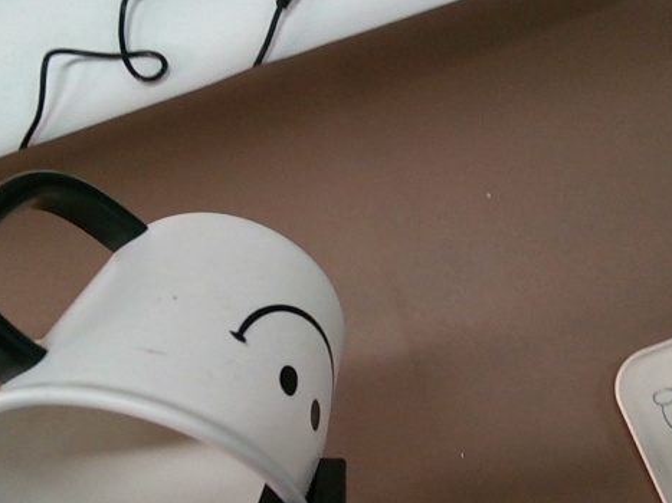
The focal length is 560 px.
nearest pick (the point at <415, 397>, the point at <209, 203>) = point at <415, 397>
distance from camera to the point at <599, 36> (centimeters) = 51
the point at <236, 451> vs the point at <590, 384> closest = point at <236, 451>
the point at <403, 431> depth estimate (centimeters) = 46
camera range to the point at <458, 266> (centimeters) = 49
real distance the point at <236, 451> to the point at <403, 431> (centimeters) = 37
